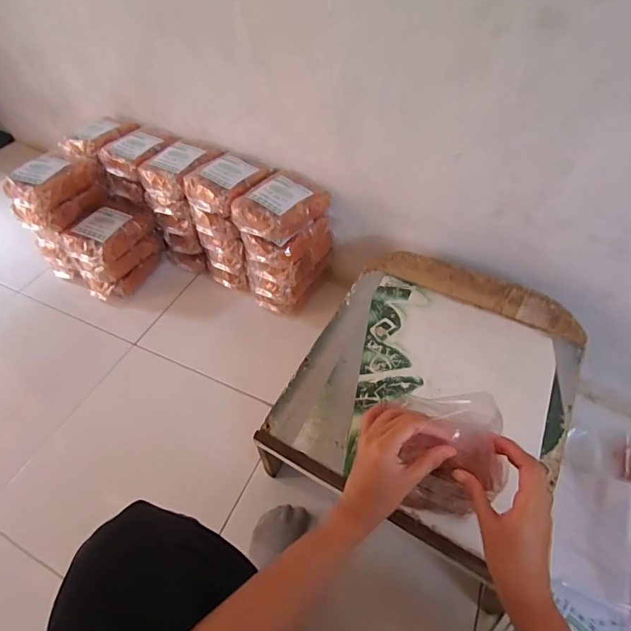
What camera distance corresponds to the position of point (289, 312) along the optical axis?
3.309 feet

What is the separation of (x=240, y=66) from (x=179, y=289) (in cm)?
54.3

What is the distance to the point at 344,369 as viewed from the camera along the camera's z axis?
27.67 inches

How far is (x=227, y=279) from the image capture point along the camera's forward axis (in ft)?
3.393

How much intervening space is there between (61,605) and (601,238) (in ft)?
2.513

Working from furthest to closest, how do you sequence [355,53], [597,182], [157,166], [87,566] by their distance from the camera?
[157,166], [355,53], [597,182], [87,566]

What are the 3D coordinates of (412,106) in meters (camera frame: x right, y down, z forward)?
(0.157, -0.342, 0.658)

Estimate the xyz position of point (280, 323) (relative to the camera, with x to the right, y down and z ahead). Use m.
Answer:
(-0.088, 0.016, 1.020)

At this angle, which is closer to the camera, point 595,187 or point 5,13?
point 595,187

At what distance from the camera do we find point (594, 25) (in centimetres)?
46.8

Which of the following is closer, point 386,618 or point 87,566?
point 87,566

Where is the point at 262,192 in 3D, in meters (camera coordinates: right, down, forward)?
(-0.106, -0.249, 0.816)

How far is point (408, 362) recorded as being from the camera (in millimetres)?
700

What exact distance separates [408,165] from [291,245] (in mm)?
272

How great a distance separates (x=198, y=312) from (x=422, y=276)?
0.557 meters

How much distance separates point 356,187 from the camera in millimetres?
824

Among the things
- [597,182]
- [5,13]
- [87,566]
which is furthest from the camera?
[5,13]

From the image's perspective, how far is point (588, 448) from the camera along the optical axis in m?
0.752

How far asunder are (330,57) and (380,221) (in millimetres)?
321

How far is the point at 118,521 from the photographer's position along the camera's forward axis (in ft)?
1.197

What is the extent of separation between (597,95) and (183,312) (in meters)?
0.893

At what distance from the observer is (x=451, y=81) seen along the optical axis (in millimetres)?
598

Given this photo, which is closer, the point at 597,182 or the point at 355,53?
the point at 597,182
